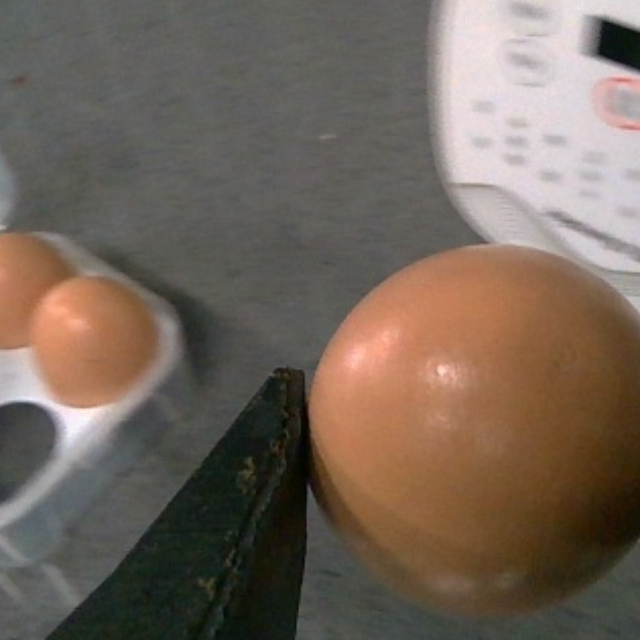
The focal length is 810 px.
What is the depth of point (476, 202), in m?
0.317
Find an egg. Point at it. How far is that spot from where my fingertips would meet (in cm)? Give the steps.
Where the fingertips would meet: at (459, 393), depth ≈ 10.0 cm
Egg: at (496, 413), depth ≈ 8.1 cm
Forward = object depth − fingertip depth = 8.1 − 10.0 = -1.9 cm
Right of the fingertips ≈ 0.2 cm
Down from the fingertips ≈ -0.2 cm
Total distance = √(forward² + right² + down²) = √((-1.9)² + 0.2² + (-0.2)²) = 1.9 cm
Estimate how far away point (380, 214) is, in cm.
38.2
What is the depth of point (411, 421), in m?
0.083
